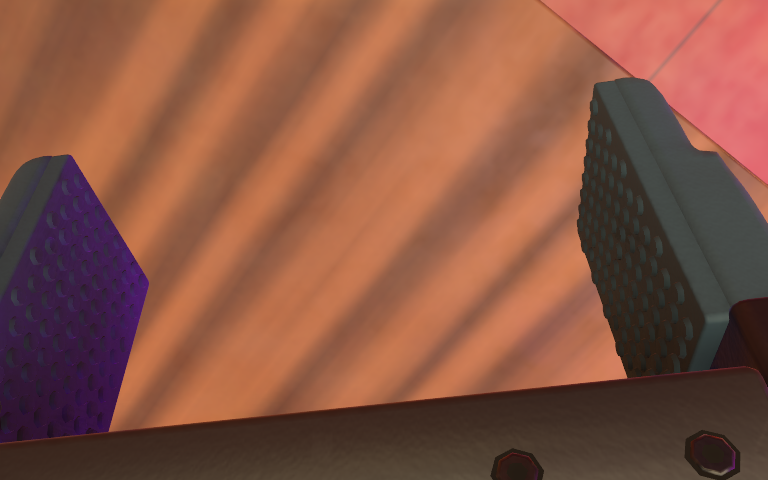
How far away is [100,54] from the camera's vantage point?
28.6 cm

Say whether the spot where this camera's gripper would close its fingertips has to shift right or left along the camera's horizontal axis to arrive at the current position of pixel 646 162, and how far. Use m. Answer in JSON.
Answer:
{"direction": "right", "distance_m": 0.048}

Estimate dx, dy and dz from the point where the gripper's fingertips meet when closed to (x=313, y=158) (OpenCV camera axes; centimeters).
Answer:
(-2.5, -2.9, 17.4)

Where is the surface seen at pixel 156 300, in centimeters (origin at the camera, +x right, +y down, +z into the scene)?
(-11.8, 3.1, 33.9)

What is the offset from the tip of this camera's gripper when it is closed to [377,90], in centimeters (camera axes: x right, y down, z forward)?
(0.5, -5.8, 16.0)

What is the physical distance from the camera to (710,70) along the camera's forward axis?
3.379 feet

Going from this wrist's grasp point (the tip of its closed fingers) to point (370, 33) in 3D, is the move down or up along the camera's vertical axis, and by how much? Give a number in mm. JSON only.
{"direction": "up", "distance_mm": 80}

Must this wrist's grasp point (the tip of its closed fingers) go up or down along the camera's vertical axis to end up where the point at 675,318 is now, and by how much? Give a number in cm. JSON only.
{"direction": "down", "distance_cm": 2.0}

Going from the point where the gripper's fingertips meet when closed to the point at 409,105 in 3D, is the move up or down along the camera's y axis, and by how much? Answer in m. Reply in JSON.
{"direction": "up", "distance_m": 0.051}

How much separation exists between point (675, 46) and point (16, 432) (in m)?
1.100

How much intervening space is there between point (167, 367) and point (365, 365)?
0.356ft

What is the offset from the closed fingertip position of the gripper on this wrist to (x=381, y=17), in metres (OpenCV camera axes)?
(0.007, -0.086, 0.147)

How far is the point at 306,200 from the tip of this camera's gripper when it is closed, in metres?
0.186

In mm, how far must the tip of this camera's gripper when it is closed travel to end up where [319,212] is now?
187

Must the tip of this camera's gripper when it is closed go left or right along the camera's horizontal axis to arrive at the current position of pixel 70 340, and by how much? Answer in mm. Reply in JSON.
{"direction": "left", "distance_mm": 46}

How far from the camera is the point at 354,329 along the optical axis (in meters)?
0.345

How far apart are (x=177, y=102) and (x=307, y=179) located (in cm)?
6.8

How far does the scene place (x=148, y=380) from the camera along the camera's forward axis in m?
0.361

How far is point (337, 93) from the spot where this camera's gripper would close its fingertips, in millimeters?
171

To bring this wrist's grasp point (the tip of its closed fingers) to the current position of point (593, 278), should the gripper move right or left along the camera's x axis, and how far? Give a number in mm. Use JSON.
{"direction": "right", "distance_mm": 49}
